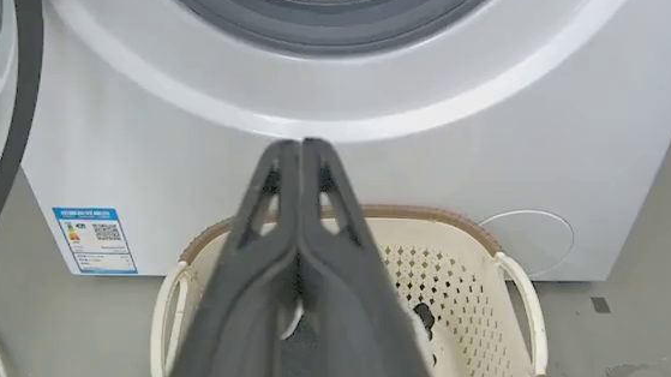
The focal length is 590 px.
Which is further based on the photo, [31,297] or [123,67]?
[31,297]

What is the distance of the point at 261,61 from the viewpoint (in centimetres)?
49.8

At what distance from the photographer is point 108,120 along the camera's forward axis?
522 millimetres

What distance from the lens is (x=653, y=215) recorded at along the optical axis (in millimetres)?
780

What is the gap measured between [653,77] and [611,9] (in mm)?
79

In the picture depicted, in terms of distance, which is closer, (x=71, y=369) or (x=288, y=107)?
(x=288, y=107)

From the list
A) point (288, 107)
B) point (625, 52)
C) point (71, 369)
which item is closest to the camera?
point (625, 52)

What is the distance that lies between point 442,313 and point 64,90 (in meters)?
0.43

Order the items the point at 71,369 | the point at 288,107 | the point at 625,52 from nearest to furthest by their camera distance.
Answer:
the point at 625,52
the point at 288,107
the point at 71,369

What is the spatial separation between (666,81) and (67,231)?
59.5 centimetres

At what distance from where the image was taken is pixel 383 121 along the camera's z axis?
530 mm

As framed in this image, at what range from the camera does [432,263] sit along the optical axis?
60.7cm

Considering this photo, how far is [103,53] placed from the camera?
1.563 ft

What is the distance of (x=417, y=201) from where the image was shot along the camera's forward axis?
58.3 centimetres

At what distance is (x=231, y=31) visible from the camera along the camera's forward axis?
48.0cm

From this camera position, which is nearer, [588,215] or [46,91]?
[46,91]

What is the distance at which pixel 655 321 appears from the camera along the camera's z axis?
0.67 metres

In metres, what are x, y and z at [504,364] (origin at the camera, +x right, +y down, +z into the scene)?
(0.143, 0.149, 0.521)

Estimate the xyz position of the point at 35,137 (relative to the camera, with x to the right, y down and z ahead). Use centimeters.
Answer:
(-28.1, -4.7, 53.6)

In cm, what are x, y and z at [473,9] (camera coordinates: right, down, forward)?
(11.1, -14.4, 46.3)

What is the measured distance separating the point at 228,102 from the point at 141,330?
29.8 centimetres

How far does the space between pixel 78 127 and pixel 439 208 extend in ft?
1.15

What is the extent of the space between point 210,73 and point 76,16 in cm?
11.9
